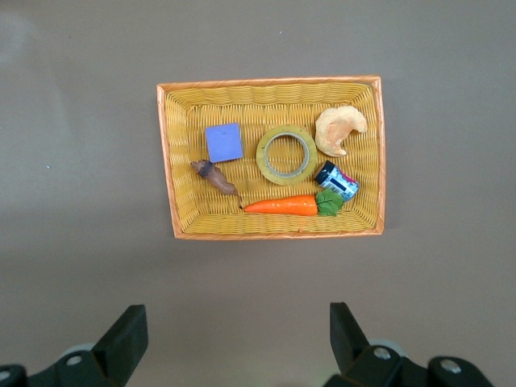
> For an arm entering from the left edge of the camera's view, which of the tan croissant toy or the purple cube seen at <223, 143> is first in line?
the purple cube
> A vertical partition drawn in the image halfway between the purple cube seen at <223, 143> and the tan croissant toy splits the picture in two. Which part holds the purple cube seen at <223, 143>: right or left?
left
